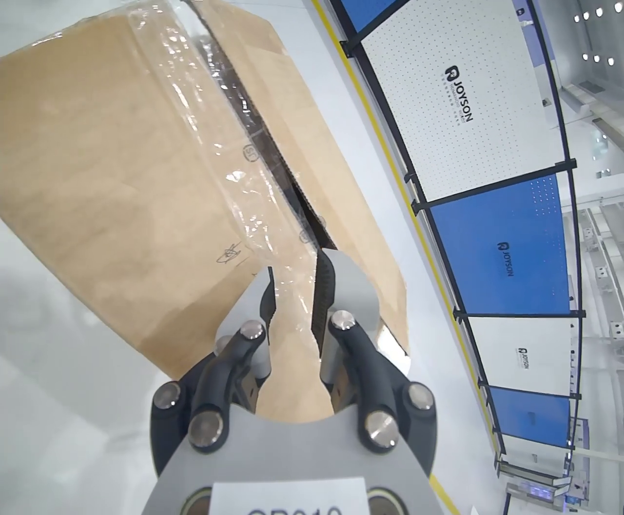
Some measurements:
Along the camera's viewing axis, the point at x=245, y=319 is 3.7 in out.
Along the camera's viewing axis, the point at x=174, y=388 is 2.8 in out.
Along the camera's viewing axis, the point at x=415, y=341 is 79.1 in out.
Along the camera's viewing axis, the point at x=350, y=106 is 69.1 in out.
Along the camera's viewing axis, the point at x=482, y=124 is 66.8 in out.
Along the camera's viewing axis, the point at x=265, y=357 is 3.4 in out.
